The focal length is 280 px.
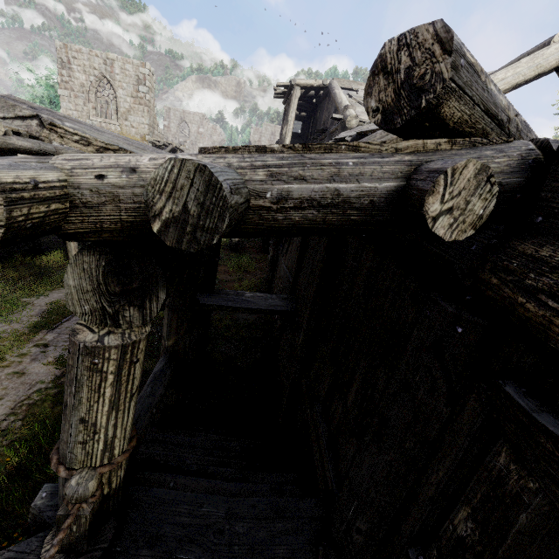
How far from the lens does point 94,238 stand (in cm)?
142

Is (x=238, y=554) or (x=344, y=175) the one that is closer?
(x=344, y=175)

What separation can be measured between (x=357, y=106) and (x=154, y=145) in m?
18.2

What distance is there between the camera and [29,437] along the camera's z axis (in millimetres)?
4859

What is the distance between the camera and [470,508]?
1.35m

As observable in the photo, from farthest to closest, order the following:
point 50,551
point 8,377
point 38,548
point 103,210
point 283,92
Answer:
point 283,92, point 8,377, point 38,548, point 50,551, point 103,210

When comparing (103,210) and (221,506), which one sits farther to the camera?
(221,506)

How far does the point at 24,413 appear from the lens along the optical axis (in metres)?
5.20

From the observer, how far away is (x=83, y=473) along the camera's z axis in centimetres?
181

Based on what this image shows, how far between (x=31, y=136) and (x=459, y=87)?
15279 millimetres

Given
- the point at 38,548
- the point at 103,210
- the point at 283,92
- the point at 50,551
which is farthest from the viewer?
the point at 283,92

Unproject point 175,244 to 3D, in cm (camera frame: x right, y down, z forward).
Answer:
(-37, -12, 100)

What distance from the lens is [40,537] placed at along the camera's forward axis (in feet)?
6.86

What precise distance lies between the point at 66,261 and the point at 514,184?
16240 millimetres

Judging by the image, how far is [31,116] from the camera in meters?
2.01

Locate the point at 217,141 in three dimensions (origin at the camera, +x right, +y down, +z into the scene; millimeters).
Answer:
(-9818, -21933, 44562)

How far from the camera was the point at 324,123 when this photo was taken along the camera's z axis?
17.1 m

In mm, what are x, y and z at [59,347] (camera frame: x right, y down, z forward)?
(-5603, 1727, 7129)

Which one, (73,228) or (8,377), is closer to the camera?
(73,228)

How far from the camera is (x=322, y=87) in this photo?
16.9 metres

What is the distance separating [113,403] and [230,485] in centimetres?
189

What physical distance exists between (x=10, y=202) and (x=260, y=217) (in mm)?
928

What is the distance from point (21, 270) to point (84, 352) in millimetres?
13574
